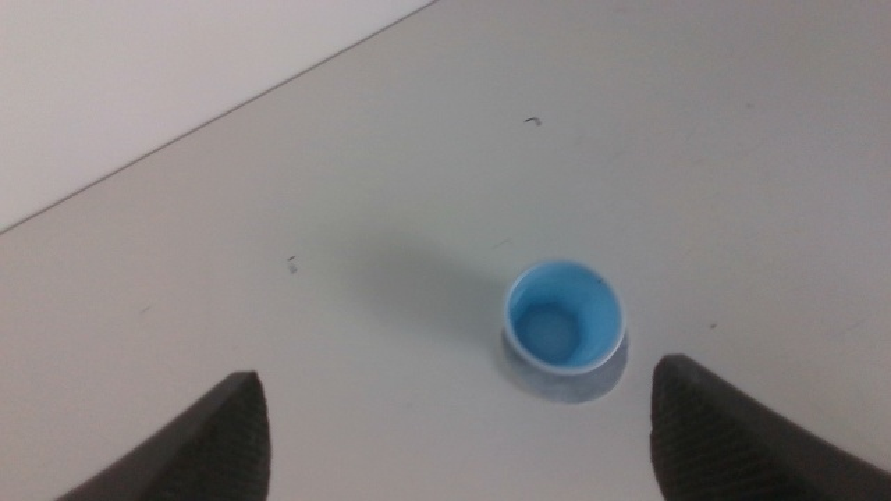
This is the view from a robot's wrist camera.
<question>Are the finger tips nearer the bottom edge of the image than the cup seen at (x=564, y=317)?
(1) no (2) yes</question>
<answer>(2)</answer>
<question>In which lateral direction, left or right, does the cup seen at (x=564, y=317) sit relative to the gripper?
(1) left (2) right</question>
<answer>(2)</answer>
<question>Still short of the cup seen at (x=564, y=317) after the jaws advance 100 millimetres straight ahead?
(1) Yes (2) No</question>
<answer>(1)</answer>
